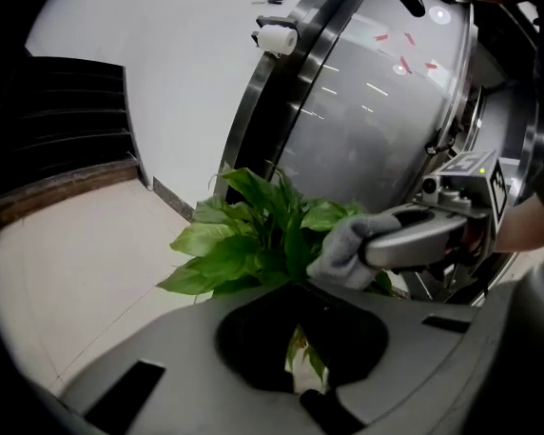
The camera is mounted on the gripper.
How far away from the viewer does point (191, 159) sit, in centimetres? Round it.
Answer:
57
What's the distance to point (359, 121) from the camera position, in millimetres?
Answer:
348
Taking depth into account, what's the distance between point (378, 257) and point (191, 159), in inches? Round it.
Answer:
28
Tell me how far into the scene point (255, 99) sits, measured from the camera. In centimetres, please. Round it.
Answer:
36
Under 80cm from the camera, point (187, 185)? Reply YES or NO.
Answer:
YES
